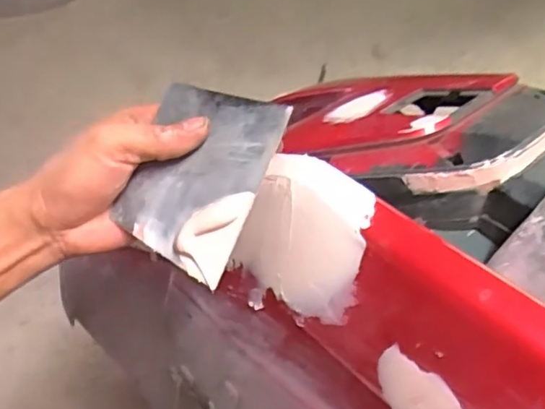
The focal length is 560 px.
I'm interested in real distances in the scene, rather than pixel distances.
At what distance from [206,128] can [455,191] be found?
0.697 feet

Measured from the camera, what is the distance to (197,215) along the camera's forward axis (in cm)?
35.6

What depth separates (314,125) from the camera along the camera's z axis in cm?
56.6

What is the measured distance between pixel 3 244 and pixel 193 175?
12.3 cm

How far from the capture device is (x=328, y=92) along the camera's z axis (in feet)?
2.28

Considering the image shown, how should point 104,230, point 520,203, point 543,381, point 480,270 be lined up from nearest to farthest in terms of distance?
point 543,381 → point 480,270 → point 104,230 → point 520,203

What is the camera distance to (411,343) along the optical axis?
1.020 feet

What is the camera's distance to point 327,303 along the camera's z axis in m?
0.35

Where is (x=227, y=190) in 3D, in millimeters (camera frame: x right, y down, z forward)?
(-29, -9, 358)

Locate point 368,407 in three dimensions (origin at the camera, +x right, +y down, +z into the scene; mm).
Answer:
(59, 125, 340)

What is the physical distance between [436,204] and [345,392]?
184 mm

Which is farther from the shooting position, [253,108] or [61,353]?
[61,353]

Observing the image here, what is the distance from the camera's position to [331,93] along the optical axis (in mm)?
692

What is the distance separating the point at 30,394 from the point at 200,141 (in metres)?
1.22

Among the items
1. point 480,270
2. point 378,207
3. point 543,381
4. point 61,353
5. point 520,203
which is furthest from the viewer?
point 61,353

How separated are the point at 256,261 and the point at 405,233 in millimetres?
108

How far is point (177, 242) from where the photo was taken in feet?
1.16

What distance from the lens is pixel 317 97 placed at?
2.315ft

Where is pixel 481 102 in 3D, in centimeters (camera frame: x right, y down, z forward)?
(19.0, -9.3, 50.2)

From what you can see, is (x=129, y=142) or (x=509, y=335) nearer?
(x=509, y=335)

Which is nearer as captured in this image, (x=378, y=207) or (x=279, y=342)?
(x=378, y=207)

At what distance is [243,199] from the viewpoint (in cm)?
35.2

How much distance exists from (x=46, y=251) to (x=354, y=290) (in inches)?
7.77
